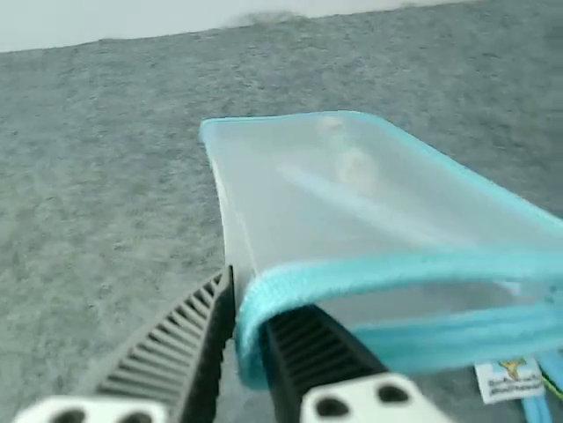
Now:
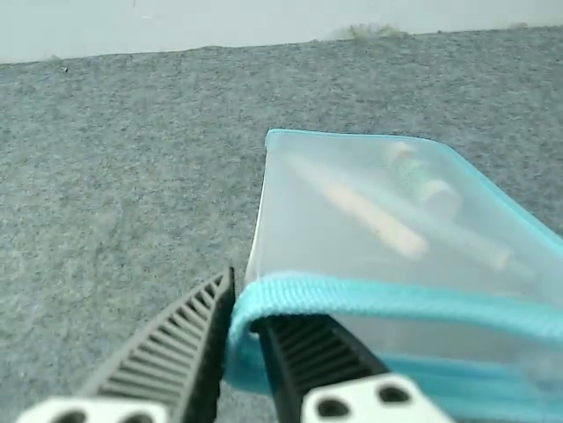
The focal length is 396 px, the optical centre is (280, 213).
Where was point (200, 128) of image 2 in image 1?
[98, 127]
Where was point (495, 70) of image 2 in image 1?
[388, 50]
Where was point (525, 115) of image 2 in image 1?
[415, 91]
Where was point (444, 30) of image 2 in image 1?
[341, 13]
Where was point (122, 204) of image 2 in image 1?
[17, 216]
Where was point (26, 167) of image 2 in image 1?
out of view
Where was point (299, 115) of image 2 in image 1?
[202, 105]
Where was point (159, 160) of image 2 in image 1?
[57, 165]
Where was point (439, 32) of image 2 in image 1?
[336, 15]
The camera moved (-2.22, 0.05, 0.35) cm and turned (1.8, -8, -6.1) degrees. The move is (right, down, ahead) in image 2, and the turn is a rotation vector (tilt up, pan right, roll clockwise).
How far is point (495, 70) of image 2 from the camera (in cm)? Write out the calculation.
Same point in image 1: (388, 50)
Lens distortion: small
Without the rotation = (388, 50) rotated by (-1.8, 8, 6.1) degrees = (465, 72)
Shift in x = 465 - 495 = -30 px
Pixels from centre = 465 - 280 = 185 px
Depth = (focal length * move right - pixels from centre * move ahead) / shift = (396 * (-2.22) - 185 * 0.35) / (-30) = (-879.12 - 64.75) / (-30) = -943.87 / (-30) = 31.5 cm
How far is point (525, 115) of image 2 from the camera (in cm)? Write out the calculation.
Same point in image 1: (415, 91)
Lens distortion: small
Without the rotation = (415, 91) rotated by (-1.8, 8, 6.1) degrees = (491, 116)
Shift in x = 491 - 525 = -34 px
Pixels from centre = 491 - 280 = 211 px
Depth = (focal length * move right - pixels from centre * move ahead) / shift = (396 * (-2.22) - 211 * 0.35) / (-34) = (-879.12 - 73.85) / (-34) = -952.97 / (-34) = 28.0 cm
